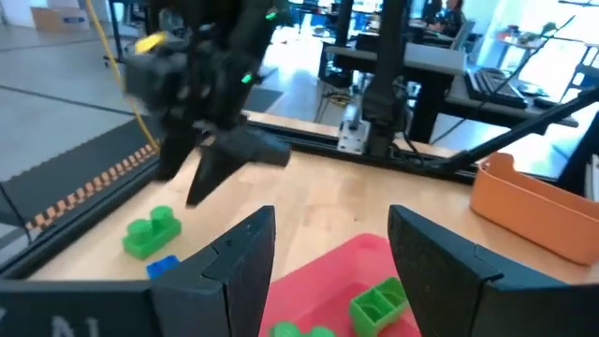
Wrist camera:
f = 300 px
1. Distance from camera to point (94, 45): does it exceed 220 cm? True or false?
True
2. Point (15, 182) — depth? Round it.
Approx. 190 cm
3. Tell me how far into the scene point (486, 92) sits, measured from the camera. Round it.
Approx. 93 cm
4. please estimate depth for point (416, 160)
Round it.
Approx. 63 cm
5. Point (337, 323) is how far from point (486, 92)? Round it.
Approx. 91 cm
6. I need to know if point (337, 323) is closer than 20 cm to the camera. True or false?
False
